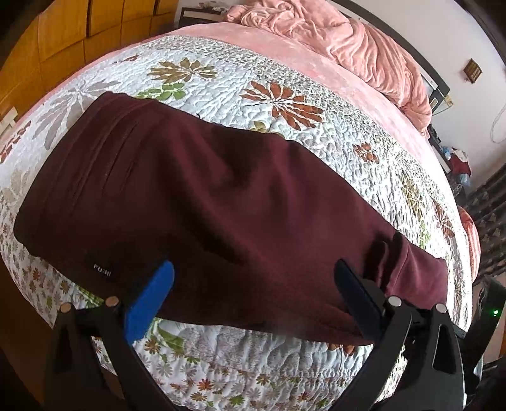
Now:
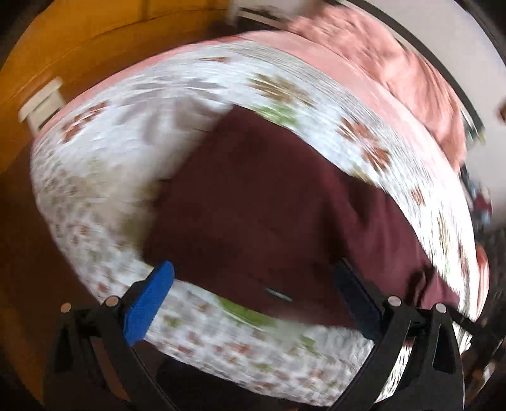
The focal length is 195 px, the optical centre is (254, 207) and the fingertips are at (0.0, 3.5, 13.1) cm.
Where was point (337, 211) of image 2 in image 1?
[183, 164]
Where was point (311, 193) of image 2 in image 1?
[144, 149]
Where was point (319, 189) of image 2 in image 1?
[155, 143]
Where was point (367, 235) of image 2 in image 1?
[247, 192]
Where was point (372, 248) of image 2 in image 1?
[261, 209]
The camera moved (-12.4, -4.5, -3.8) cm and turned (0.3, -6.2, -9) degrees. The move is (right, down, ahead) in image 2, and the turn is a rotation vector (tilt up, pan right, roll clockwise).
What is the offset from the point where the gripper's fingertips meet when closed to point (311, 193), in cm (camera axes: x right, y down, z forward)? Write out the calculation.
In image 1: (144, 149)
Lens distortion: too large to triangulate
Estimated depth ≈ 18.9 cm
Right of the camera ≈ 5.8 cm
Down from the camera ≈ -1.5 cm
From the fingertips = (right, down, depth) − fingertips = (5.8, -1.5, 18.9) − (0.0, 3.5, 13.1) = (5.8, -5.0, 5.8) cm
If I closed now, would that point be between the fingertips? no
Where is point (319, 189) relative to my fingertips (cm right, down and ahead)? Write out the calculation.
In image 1: (155, 143)
Lens distortion: too large to triangulate
Estimated depth ≈ 19.3 cm
Right of the camera ≈ 6.8 cm
Down from the camera ≈ -1.9 cm
From the fingertips = (right, down, depth) − fingertips = (6.8, -1.9, 19.3) − (0.0, 3.5, 13.1) = (6.8, -5.4, 6.2) cm
If I closed now, would that point be between the fingertips? no
